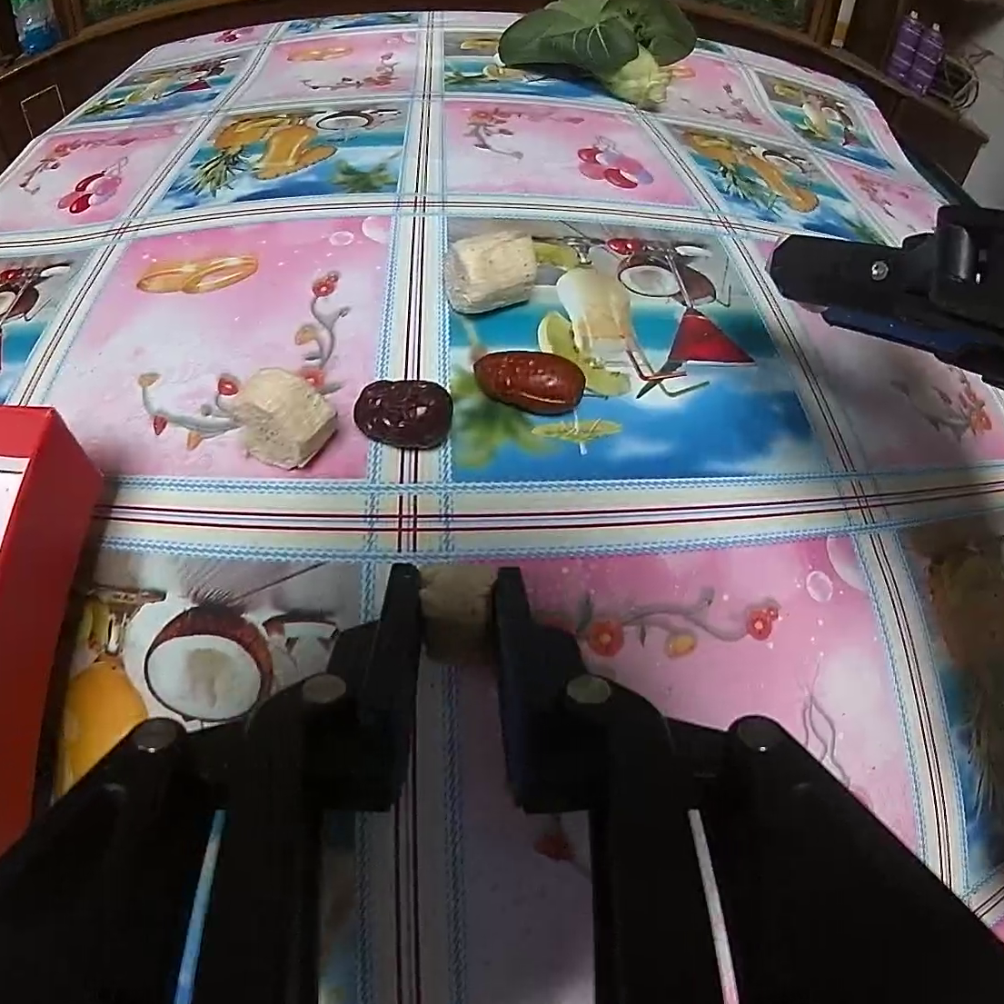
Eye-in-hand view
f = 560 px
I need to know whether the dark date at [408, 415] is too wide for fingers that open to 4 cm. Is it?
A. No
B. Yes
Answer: A
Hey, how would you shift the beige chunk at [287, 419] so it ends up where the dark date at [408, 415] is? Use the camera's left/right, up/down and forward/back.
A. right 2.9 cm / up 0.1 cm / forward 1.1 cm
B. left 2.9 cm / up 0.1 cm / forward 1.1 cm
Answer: A
